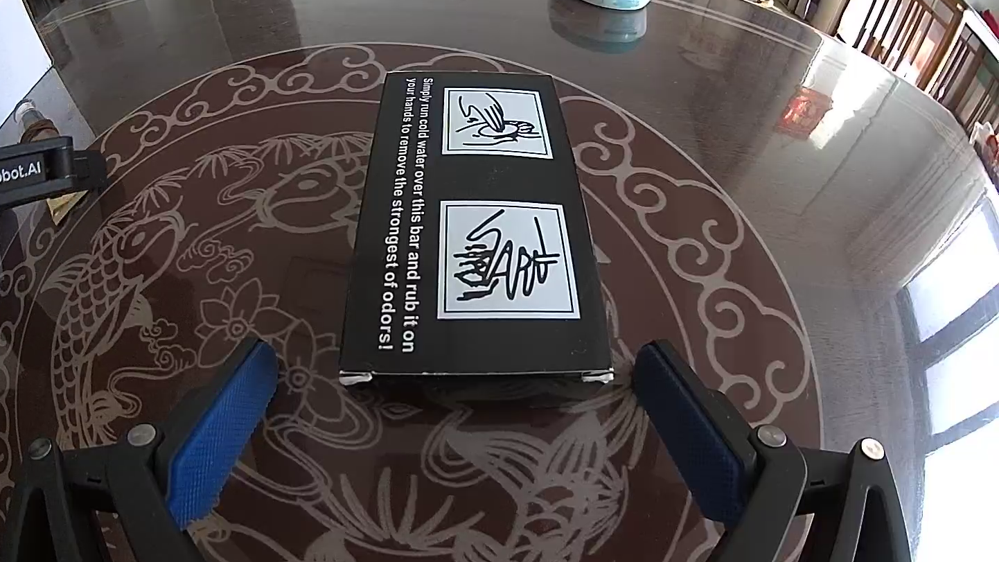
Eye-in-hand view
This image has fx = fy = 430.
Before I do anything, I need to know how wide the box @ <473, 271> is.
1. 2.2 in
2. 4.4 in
1
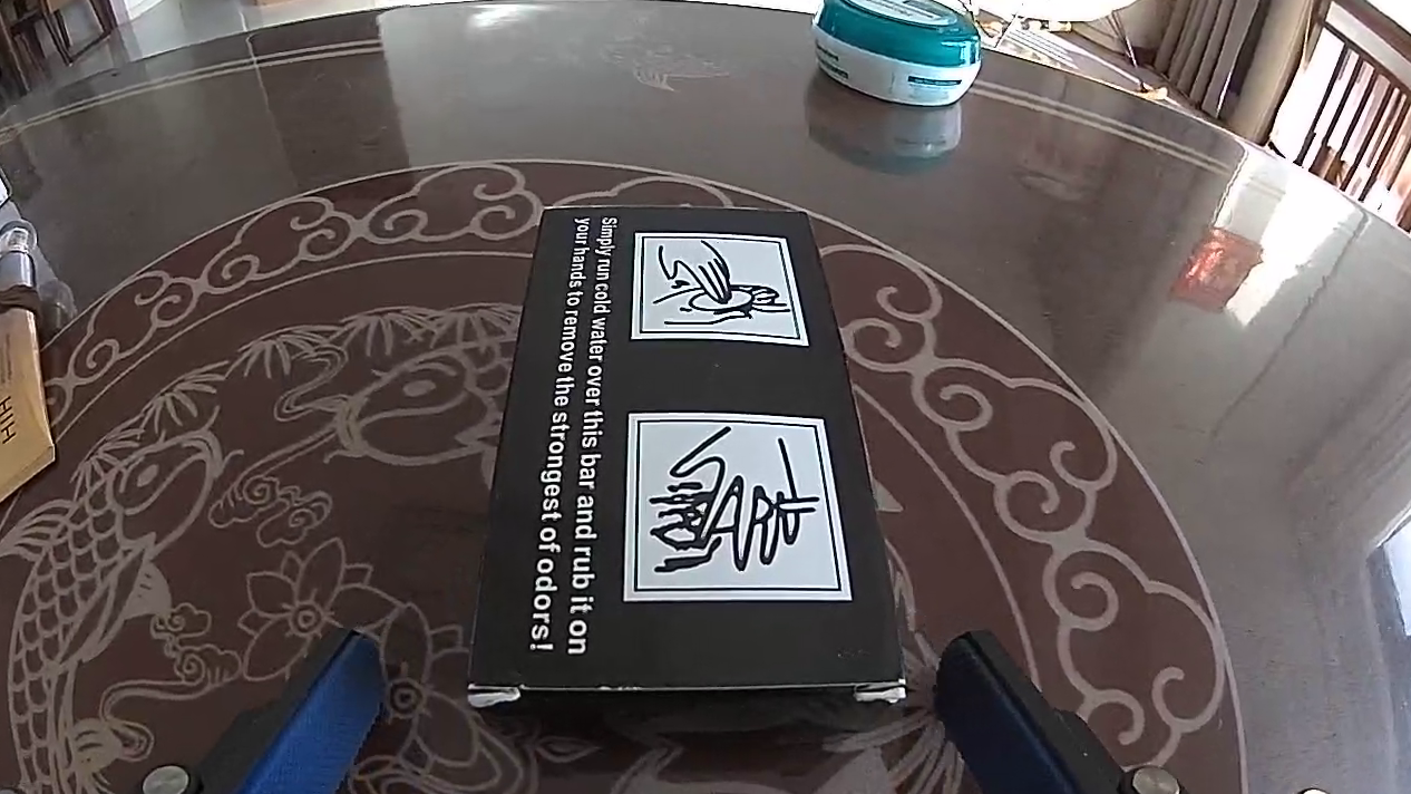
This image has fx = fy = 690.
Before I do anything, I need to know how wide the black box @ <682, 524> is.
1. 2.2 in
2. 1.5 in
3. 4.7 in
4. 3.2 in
1
